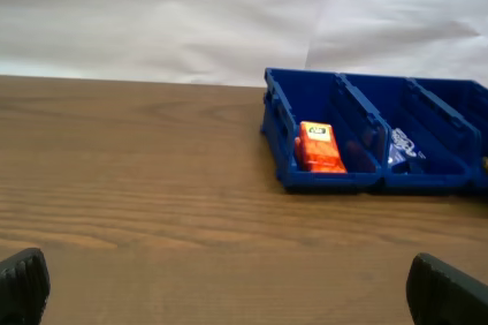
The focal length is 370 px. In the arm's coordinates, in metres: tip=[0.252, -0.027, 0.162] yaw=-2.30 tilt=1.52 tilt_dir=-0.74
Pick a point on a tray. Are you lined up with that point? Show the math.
Tray: at (320, 176)
Spot straight below the gripper: below the image
Gap right in the image ~ 0.100 m
Gap up in the image ~ 0.248 m
Image right, in the arm's axes = (cos(yaw), sin(yaw)) = (cos(-2.30), sin(-2.30)) = (-0.666, -0.746)
Image up, in the arm's axes = (-sin(yaw), cos(yaw)) = (0.746, -0.666)
Move = gap right * image right + gap up * image up = 0.100 * (-0.666, -0.746) + 0.248 * (0.746, -0.666) = (0.118, -0.240) m
Target = tip + move = (0.252, -0.027) + (0.118, -0.240) = (0.370, -0.267) m
Distance to move = sqrt(0.118**2 + (-0.240)**2) = 0.267 m
Lined up (within 0.02 m)? 0.267 >= 0.02, so no
